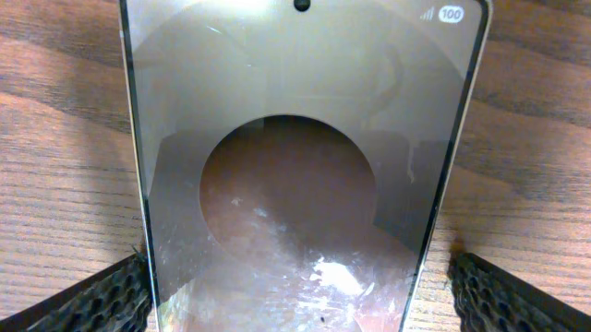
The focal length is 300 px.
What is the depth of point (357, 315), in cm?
10.0
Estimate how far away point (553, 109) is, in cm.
7.7
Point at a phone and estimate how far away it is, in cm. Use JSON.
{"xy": [300, 95], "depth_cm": 7.2}
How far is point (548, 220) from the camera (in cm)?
9.0
